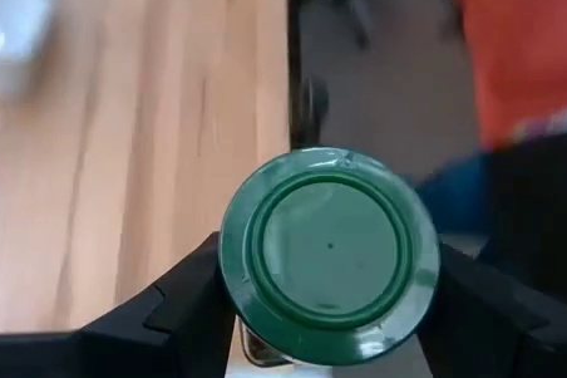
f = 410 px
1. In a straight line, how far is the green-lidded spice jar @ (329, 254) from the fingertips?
3 centimeters
